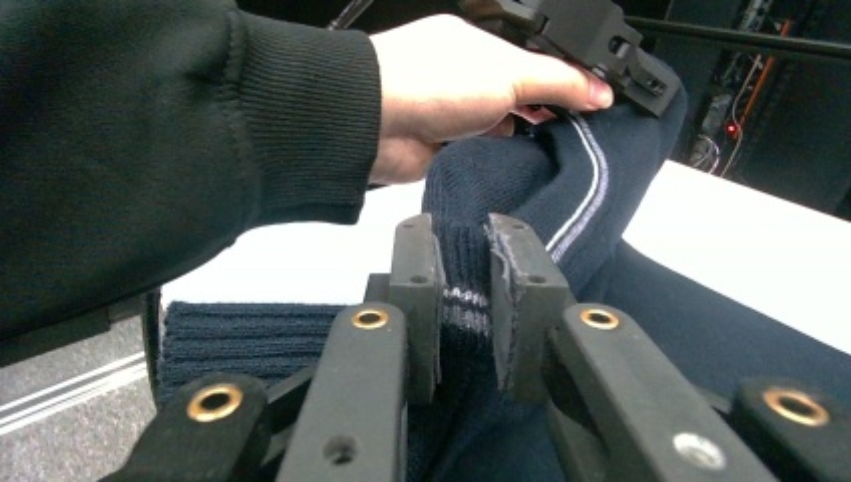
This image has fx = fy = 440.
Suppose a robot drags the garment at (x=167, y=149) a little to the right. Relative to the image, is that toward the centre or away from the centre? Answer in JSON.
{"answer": "toward the centre"}
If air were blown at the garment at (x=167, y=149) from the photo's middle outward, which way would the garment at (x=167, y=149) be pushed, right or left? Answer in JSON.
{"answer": "left"}
